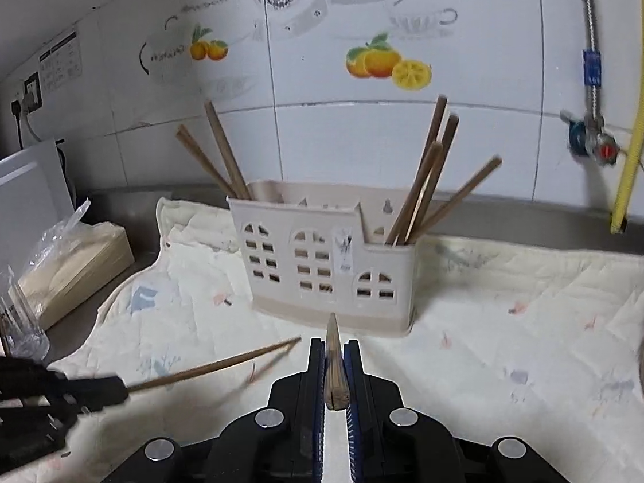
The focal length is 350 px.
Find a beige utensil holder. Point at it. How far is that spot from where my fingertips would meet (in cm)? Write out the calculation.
Where the fingertips would meet: at (332, 359), depth: about 12.9 cm
Beige utensil holder: at (316, 253), depth: about 34.0 cm
Ahead = object depth - fingertip depth = 34.0 - 12.9 = 21.1 cm
Right of the fingertips: about -1.4 cm
Down from the fingertips: about -4.5 cm
Total distance = sqrt(ahead^2 + right^2 + down^2) = sqrt(21.1^2 + (-1.4)^2 + (-4.5)^2) = 21.6 cm
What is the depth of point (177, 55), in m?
0.417
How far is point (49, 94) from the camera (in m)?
0.522
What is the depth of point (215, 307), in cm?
42.6
